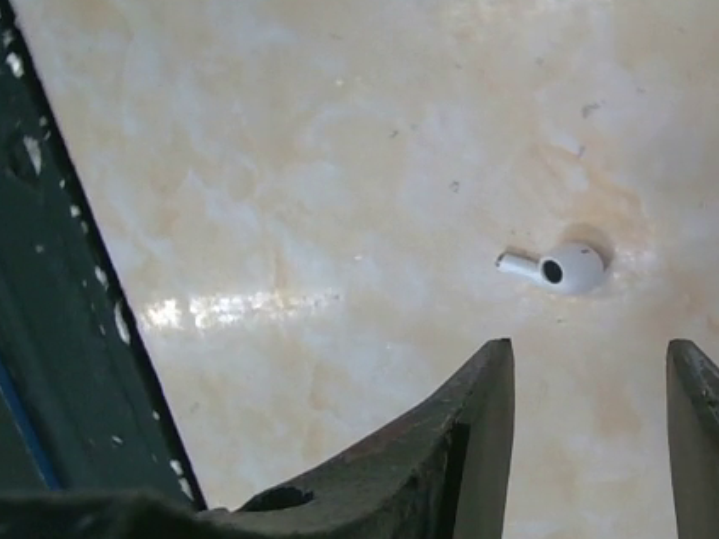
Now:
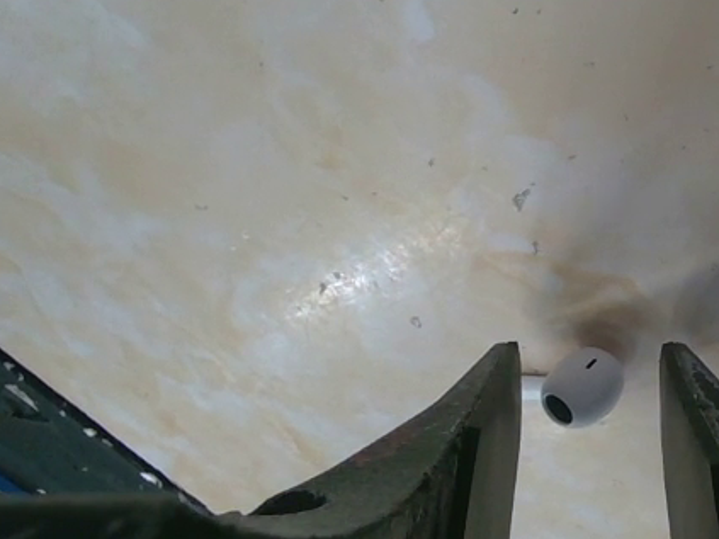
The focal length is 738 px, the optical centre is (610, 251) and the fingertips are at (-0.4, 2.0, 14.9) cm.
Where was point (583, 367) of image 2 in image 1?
[578, 251]
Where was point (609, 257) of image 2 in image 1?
[631, 174]
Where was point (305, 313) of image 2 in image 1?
[364, 152]
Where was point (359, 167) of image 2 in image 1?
[483, 46]
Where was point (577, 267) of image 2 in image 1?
[604, 176]
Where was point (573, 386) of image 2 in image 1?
[568, 259]
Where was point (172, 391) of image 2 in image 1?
[191, 192]
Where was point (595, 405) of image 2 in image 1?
[582, 279]
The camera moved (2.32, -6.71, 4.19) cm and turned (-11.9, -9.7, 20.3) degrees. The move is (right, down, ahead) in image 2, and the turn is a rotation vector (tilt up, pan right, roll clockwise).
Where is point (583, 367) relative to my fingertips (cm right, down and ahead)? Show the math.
In image 1: (578, 251)
Lens distortion: small
Corrected for the turn = (578, 251) rotated by (11.9, 9.7, -20.3) degrees = (676, 87)
Shift in y = 87 - 367 = -280 px
Pixels from centre = 87 - 251 = -164 px
Depth = (focal length × move down - pixels from centre × move ahead) / shift = (738 × (-6.71) - (-164) × 4.19) / (-280) = (-4951.98 - (-687.16)) / (-280) = -4264.82 / (-280) = 15.2 cm
Right of the camera = (x - centre x) × depth / focal length = (583 - 610) × 15.2 / 738 = -0.6 cm
Down from the camera = (y - centre y) × depth / focal length = (367 - 251) × 15.2 / 738 = 2.4 cm
From the fingertips = (right, down, depth) - fingertips = (-0.6, 2.4, 15.2) - (-0.4, 2.0, 14.9) = (-0.2, 0.4, 0.3) cm
Is that point where the fingertips would close? yes
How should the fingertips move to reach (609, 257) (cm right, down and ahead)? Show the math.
In image 1: (631, 174)
Lens distortion: small
Corrected for the turn = (631, 174) rotated by (11.9, 9.7, -20.3) degrees = (701, -12)
Shift in y = -12 - 257 = -269 px
Pixels from centre = -12 - 251 = -263 px
Depth = (focal length × move down - pixels from centre × move ahead) / shift = (738 × (-6.71) - (-263) × 4.19) / (-269) = (-4951.98 - (-1101.97)) / (-269) = -3850.01 / (-269) = 14.3 cm
Right of the camera = (x - centre x) × depth / focal length = (609 - 610) × 14.3 / 738 = 0.0 cm
Down from the camera = (y - centre y) × depth / focal length = (257 - 251) × 14.3 / 738 = 0.1 cm
From the fingertips = (right, down, depth) - fingertips = (0.0, 0.1, 14.3) - (-0.4, 2.0, 14.9) = (0.4, -1.9, -0.6) cm
Is that point where the fingertips would close? maybe
